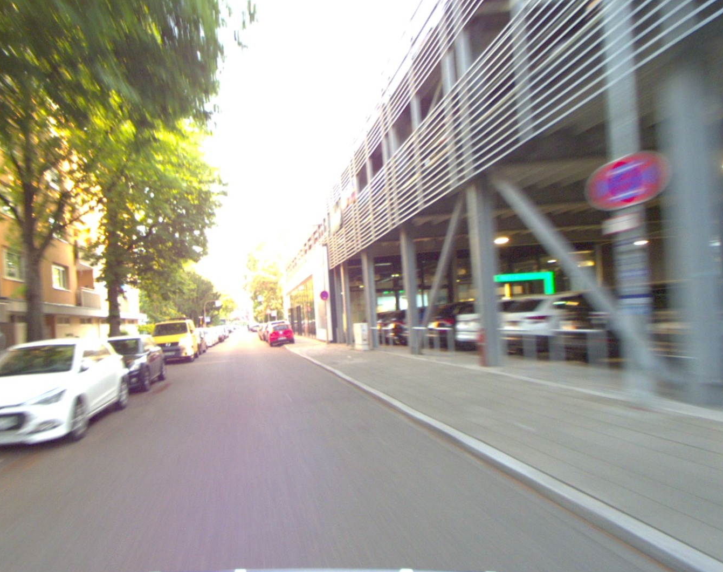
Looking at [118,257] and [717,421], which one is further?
[118,257]

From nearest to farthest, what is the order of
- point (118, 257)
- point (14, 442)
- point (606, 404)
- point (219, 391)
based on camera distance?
point (14, 442) < point (606, 404) < point (219, 391) < point (118, 257)

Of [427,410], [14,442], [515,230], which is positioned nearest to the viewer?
[14,442]

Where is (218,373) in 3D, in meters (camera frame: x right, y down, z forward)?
(-4.85, 2.89, 15.57)

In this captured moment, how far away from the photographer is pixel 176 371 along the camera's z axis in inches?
670

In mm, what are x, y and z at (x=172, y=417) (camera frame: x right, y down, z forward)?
(-3476, 2381, 8254)

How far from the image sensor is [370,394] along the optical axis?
1030cm

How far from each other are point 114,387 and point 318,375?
721 centimetres

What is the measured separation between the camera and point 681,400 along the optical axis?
737cm

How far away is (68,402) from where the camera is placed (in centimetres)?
589

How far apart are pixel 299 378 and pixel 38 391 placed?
846cm

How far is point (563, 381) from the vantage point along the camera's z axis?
407 inches

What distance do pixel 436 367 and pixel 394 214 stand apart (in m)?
6.20

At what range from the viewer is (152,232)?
2401 centimetres

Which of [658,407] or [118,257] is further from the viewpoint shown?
[118,257]

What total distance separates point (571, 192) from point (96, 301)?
25263 millimetres

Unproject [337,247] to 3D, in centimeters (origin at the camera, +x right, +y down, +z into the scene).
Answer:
(-164, -202, 2688)

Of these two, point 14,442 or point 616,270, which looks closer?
point 14,442

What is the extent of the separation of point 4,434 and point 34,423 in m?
0.36

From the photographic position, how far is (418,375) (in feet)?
40.5

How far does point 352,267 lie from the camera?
32.7 metres

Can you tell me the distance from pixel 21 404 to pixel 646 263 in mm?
35366

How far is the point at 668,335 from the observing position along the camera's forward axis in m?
9.08
